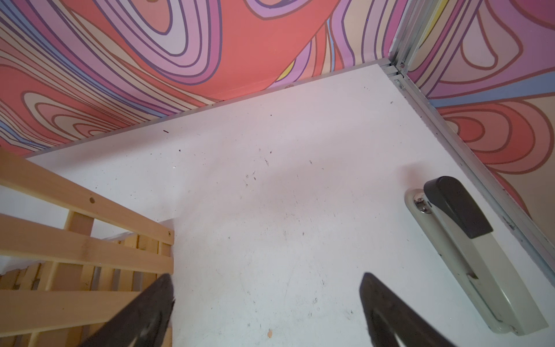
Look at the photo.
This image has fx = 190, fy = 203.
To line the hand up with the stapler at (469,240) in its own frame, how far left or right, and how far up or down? Move 0.212 m to the right and 0.063 m down.
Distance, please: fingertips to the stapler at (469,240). 0.240 m in a straight line.
